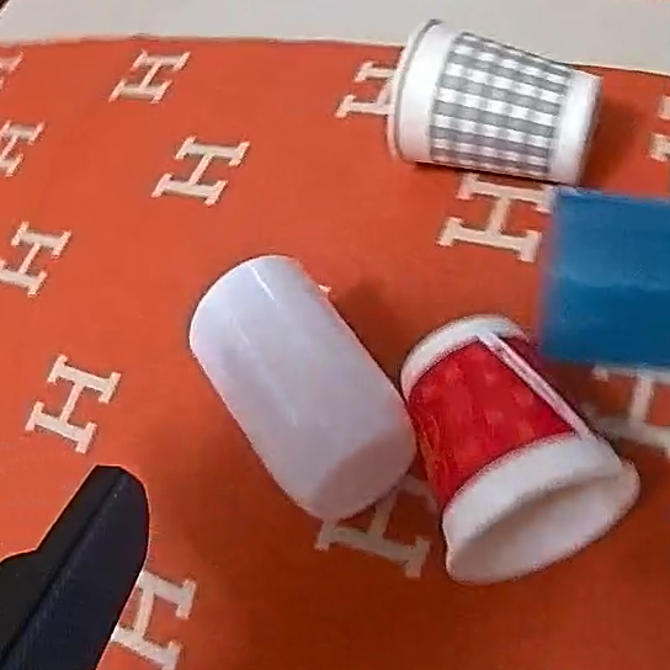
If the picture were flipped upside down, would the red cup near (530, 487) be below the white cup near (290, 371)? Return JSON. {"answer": "no"}
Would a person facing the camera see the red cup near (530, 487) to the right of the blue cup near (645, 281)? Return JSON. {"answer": "yes"}
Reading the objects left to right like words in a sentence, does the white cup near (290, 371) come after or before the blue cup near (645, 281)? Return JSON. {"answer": "before"}
